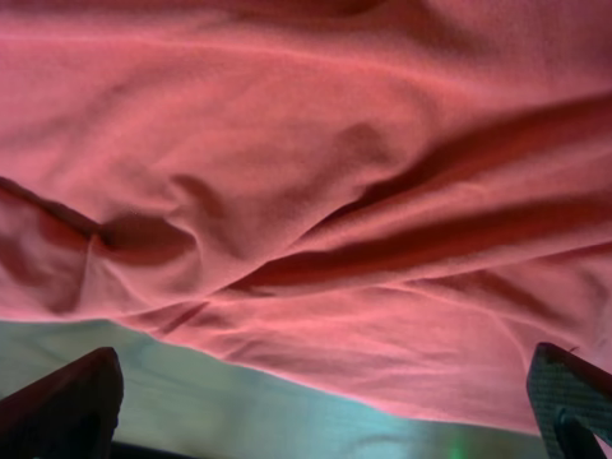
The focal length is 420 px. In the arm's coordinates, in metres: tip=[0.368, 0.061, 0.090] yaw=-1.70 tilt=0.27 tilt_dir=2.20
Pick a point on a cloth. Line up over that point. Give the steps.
Cloth: pixel (364, 191)
Where the gripper would land: (369, 176)
Error right in the image: about -0.002 m
Error up in the image: about -0.008 m
Image right, in the arm's axes = (cos(yaw), sin(yaw)) = (cos(-1.70), sin(-1.70)) = (-0.129, -0.992)
Image up, in the arm's axes = (-sin(yaw), cos(yaw)) = (0.992, -0.129)
Move = error right * image right + error up * image up = -0.002 * (-0.129, -0.992) + (-0.008) * (0.992, -0.129) = (-0.008, 0.003) m
New position = tip + move = (0.368, 0.061) + (-0.008, 0.003) = (0.360, 0.064) m
Length of the move = sqrt((-0.008)^2 + 0.003^2) = 0.009 m
Lined up to begin with (within 0.02 m)? 0.009 < 0.02, so yes
